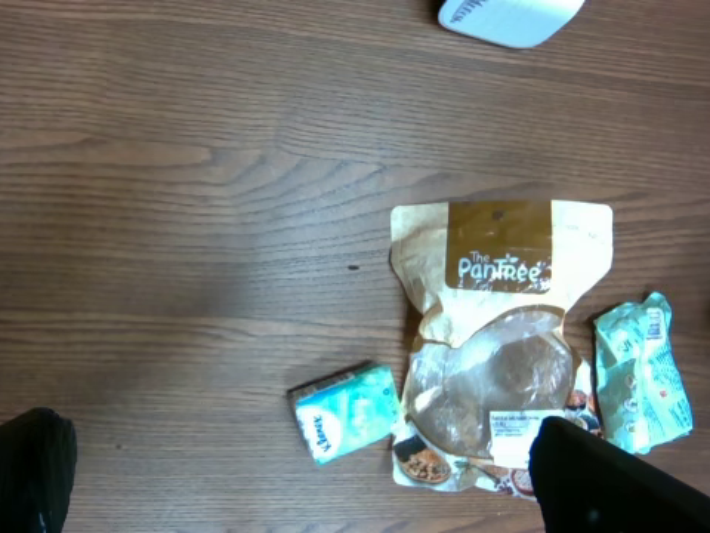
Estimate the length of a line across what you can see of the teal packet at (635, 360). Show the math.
Real size ≈ 11.7 cm
Opposite edges: (624, 304), (652, 446)
Apparent size = sqrt((652 - 624)^2 + (446 - 304)^2) = 145 px
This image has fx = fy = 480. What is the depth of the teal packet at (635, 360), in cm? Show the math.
Distance from the camera = focal length * real size / apparent size = 480 * 11.7 / 145 = 38.7 cm
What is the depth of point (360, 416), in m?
0.350
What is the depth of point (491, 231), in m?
0.341
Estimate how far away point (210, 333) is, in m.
0.356
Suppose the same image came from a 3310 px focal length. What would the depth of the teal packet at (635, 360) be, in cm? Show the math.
Distance from the camera = focal length * real size / apparent size = 3310 * 11.7 / 145 = 267.1 cm
